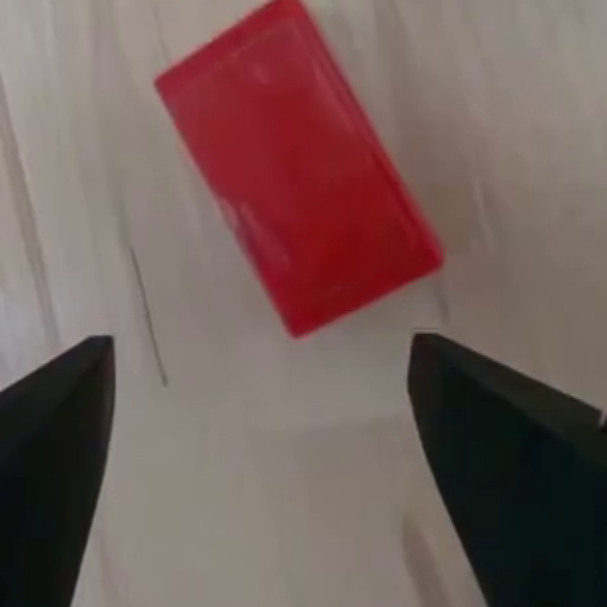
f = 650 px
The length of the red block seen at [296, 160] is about 6.1 cm.
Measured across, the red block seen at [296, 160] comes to 3.3 cm.
